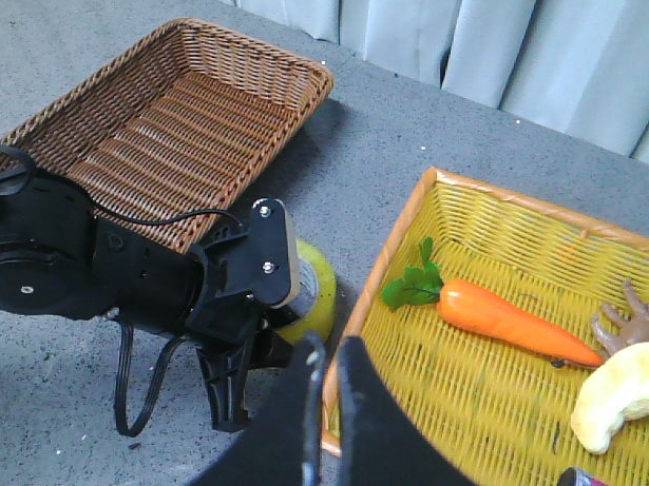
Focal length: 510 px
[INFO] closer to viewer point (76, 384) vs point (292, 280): point (292, 280)
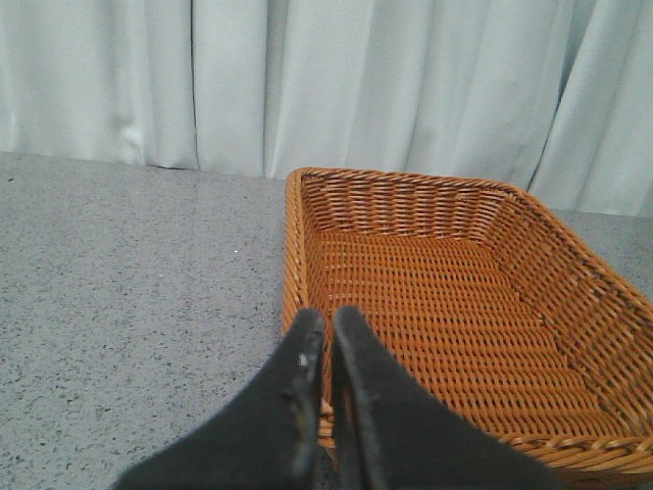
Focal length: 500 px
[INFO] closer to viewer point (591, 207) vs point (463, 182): point (463, 182)
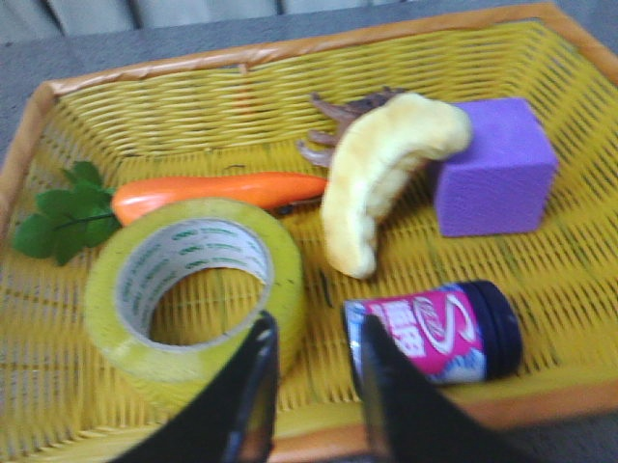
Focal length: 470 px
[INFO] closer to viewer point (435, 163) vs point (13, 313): point (13, 313)
